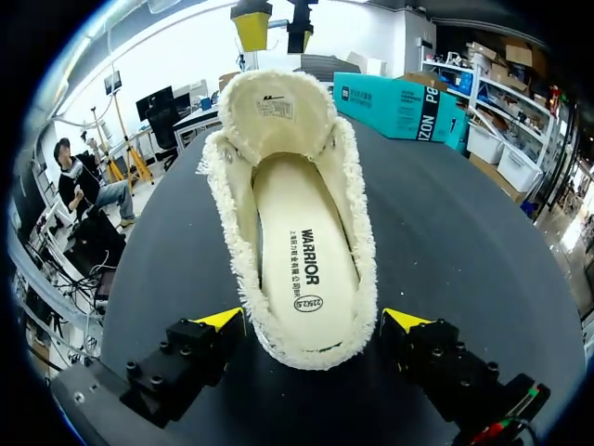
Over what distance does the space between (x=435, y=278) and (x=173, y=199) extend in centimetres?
34.3

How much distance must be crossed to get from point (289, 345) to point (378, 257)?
11.2cm

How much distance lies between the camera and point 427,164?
29.2 centimetres

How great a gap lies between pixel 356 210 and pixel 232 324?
8.5 cm

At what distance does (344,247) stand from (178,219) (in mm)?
208

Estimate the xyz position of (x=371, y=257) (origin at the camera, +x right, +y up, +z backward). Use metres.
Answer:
(0.032, -0.011, -0.097)

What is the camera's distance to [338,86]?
0.490 metres

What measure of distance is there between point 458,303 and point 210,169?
207 mm

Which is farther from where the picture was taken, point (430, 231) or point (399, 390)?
point (430, 231)

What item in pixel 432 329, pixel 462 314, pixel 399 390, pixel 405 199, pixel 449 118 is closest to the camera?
pixel 432 329

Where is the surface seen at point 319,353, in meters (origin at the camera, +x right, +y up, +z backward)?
(0.004, -0.052, -0.076)

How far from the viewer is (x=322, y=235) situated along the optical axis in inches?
4.75

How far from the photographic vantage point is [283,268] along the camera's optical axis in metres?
0.111

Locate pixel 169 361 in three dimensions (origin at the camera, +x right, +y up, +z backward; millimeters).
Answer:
(-47, -42, -43)

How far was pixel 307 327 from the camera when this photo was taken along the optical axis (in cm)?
9.5

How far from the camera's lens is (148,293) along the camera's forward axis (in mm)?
135

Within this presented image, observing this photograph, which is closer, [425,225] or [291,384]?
[291,384]

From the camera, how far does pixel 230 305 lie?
13.4 cm

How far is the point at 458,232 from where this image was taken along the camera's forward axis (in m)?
0.179

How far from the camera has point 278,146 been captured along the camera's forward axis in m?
0.163

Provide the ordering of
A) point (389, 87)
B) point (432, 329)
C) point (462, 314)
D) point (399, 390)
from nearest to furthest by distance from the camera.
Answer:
point (432, 329) < point (399, 390) < point (462, 314) < point (389, 87)

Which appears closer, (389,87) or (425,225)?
(425,225)

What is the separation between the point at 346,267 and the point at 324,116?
0.095 m
